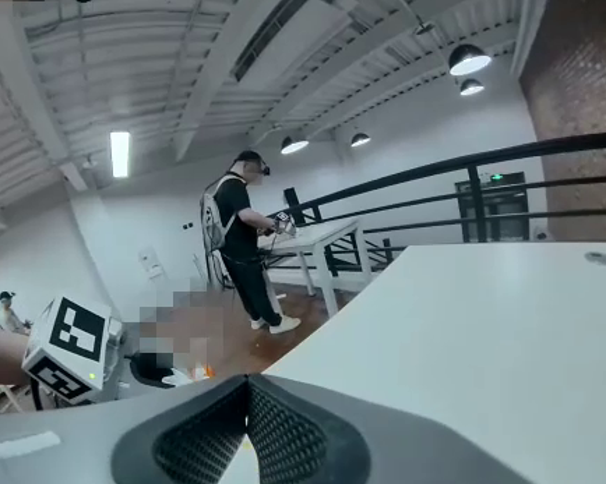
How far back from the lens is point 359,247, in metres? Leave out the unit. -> 1.629
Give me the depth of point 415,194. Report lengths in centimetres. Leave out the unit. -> 467.1
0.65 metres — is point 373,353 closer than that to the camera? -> yes
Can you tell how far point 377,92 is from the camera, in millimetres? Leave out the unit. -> 3882
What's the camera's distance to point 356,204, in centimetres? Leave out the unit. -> 547.5
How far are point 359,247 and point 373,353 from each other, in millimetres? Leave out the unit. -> 1386
